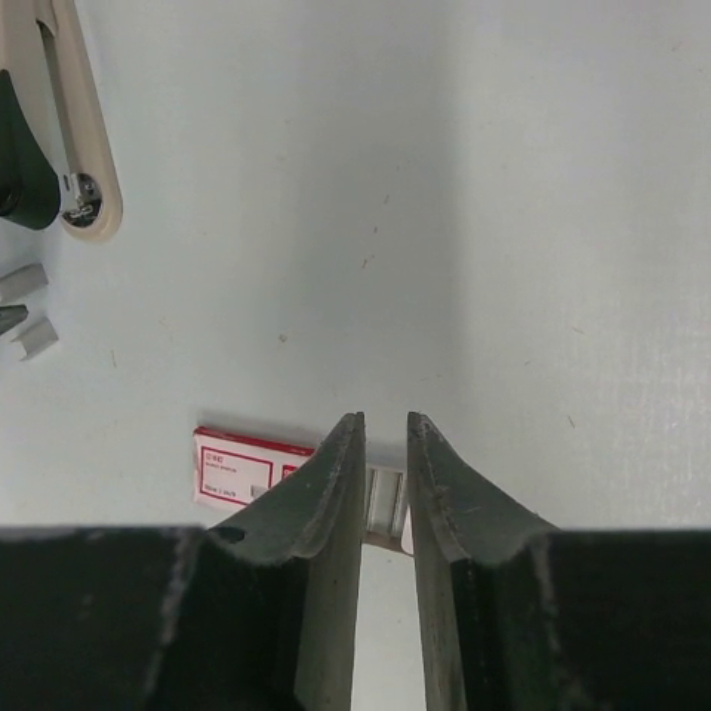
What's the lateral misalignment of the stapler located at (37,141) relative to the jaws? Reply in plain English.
Something like 160 mm left.
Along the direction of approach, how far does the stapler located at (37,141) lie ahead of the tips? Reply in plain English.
163 mm more.
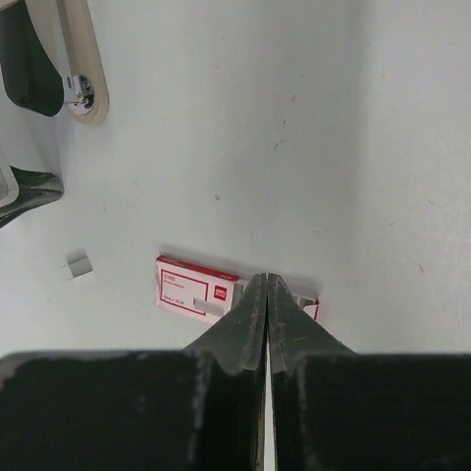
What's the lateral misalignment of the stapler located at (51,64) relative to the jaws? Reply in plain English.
Something like 142 mm left.
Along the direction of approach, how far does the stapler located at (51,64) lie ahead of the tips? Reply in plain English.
163 mm more.
